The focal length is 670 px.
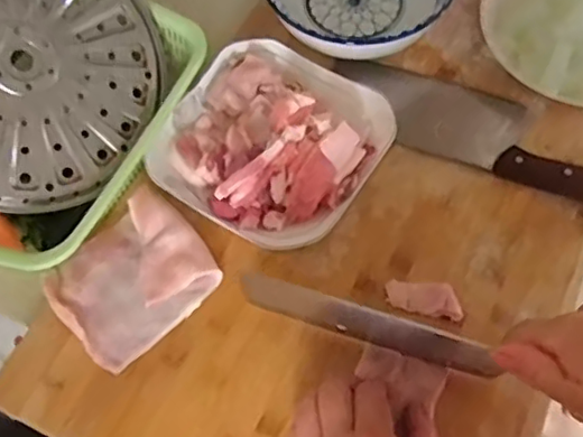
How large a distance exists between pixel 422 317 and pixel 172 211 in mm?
230

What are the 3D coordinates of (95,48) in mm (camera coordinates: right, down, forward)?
(-174, -151, 603)

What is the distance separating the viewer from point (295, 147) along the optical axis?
540 millimetres

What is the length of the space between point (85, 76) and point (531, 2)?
0.421 m

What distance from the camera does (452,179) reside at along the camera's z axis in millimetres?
591

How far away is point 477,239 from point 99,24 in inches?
15.25

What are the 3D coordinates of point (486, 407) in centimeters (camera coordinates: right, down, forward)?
(15.0, 14.6, 50.9)

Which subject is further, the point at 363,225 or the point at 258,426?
the point at 363,225

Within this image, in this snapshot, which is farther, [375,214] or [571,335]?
[375,214]

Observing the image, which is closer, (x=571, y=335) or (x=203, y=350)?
(x=571, y=335)

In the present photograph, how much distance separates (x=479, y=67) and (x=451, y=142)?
0.087m

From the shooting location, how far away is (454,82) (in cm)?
64.4

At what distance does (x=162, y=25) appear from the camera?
0.646 meters

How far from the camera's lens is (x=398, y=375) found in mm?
512

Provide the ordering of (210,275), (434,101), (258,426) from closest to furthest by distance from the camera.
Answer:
(258,426) < (210,275) < (434,101)

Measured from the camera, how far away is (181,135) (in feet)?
1.977

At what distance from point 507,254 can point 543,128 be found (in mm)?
143

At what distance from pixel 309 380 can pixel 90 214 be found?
228 millimetres

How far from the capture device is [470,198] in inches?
23.14

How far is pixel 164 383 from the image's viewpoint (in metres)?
0.531

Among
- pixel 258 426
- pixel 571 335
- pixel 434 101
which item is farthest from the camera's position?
pixel 434 101

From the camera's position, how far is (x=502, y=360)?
404mm

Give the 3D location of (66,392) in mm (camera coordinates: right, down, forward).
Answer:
(-174, 135, 526)
